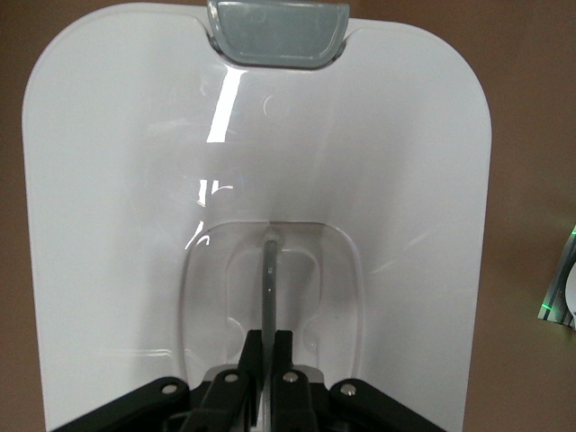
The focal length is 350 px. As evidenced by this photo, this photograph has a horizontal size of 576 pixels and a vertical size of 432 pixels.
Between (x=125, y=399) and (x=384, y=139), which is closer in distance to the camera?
(x=125, y=399)

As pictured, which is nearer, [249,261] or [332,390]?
[332,390]

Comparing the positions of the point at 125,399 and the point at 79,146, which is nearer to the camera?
the point at 125,399

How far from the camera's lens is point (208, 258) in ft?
0.621

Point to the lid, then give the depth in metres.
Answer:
(117, 225), 0.178 metres

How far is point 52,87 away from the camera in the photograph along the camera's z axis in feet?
0.500

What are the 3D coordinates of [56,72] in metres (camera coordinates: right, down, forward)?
(-0.103, -0.065, 0.151)

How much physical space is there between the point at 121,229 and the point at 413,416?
155 mm

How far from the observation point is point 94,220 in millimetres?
173

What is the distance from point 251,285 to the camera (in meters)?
0.188

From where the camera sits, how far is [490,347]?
0.566 metres

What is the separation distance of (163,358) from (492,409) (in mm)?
628

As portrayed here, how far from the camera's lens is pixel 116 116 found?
0.541 ft

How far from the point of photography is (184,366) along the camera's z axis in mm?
192

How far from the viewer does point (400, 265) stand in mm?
198

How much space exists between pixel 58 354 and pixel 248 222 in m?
0.116

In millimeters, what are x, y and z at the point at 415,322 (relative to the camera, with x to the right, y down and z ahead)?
(73, 60, 203)

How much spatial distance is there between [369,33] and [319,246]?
0.356 ft
